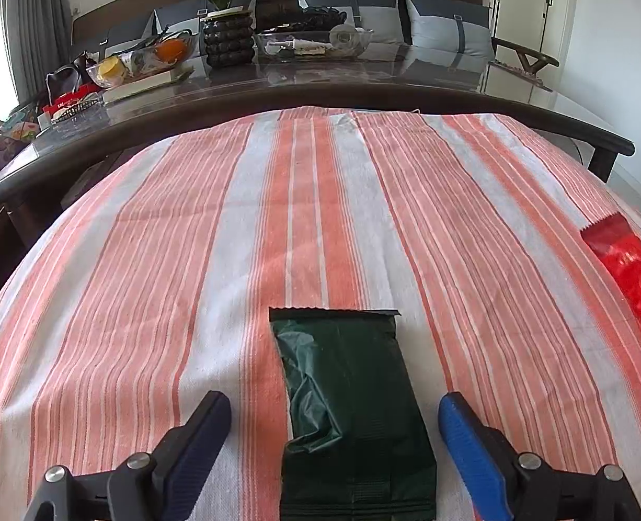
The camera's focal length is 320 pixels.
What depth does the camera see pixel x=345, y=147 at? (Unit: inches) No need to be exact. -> 10 inches
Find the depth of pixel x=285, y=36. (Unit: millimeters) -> 469 millimeters
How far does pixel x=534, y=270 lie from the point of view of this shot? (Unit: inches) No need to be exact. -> 6 inches
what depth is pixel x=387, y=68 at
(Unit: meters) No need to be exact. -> 0.46 meters
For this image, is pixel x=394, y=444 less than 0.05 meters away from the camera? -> no
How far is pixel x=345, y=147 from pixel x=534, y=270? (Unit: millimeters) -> 179 millimeters
